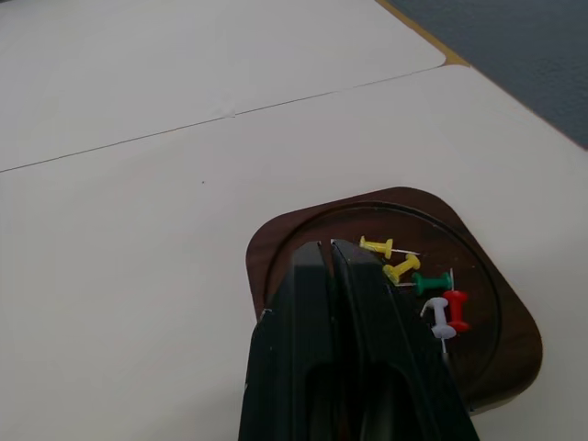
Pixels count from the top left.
(1) i need the depth for the dark reddish-brown rounded-square tray at <501, 344>
Answer in cm. Digits only.
Solution: 13.6
(2) What's the range from the camera to the small plastic-headed pushpins at <417, 280>? Answer in cm. Digits only.
Solution: 15.4
(3) Does pixel <281, 254> sit beyond the 40 cm mark from the camera?
Solution: no
(4) Give an estimate of the distance between the dark reddish-brown rounded-square tray at <501, 344> and pixel <281, 254>. Answer in cm. Digits only.
Solution: 9.6
(5) Depth ordering question: pixel <338, 174> in front of pixel <233, 98> relative to the camera?
Solution: yes
